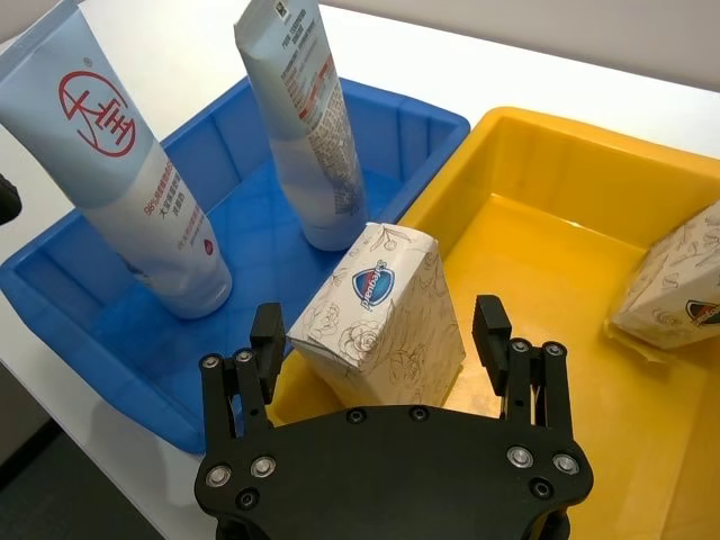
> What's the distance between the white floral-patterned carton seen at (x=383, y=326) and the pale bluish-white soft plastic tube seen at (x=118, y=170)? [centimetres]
Approximately 14.5 centimetres.
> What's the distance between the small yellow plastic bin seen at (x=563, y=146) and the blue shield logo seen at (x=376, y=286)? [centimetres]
Approximately 16.7 centimetres.
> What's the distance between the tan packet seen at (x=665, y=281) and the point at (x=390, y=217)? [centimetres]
Approximately 13.8 centimetres.
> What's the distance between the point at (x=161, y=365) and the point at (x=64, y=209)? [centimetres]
Approximately 19.6 centimetres.
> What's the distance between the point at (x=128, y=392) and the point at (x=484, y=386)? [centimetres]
Approximately 17.8 centimetres.
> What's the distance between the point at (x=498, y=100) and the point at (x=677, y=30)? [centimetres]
Approximately 14.7 centimetres.
